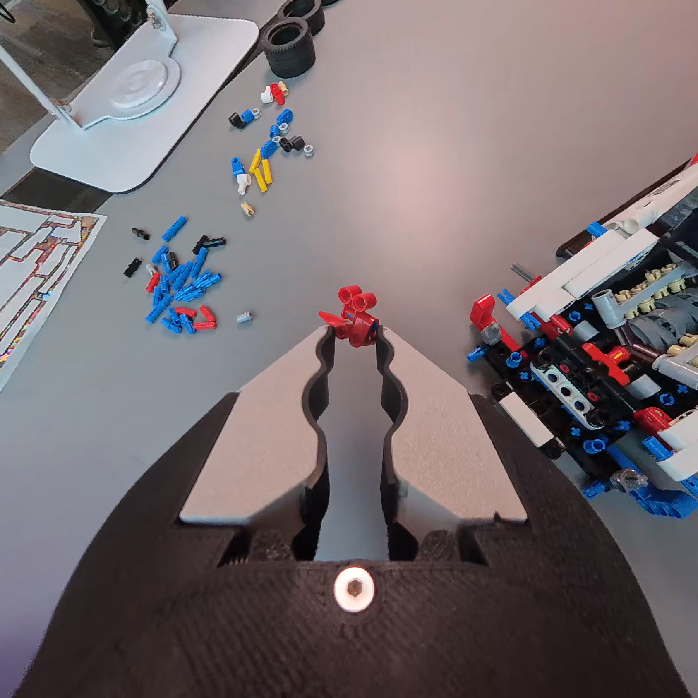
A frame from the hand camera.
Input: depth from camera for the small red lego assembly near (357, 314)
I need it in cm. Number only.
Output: 14.6
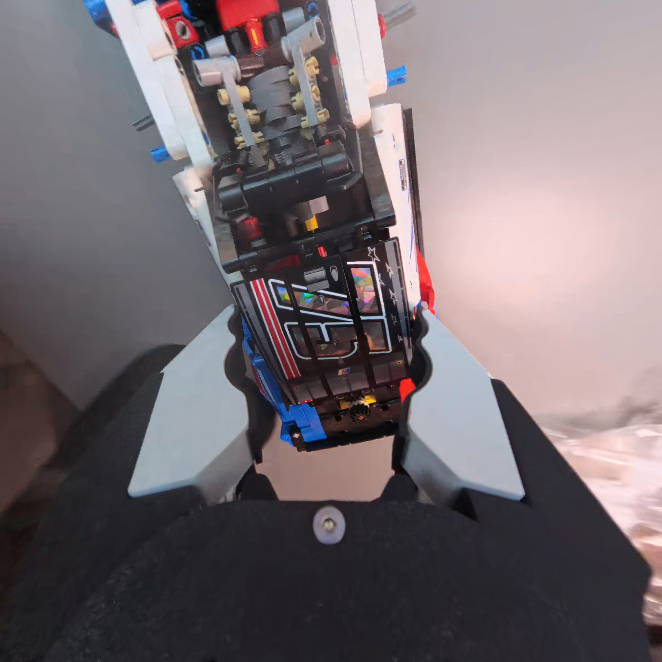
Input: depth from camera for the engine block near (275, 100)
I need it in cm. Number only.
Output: 10.2
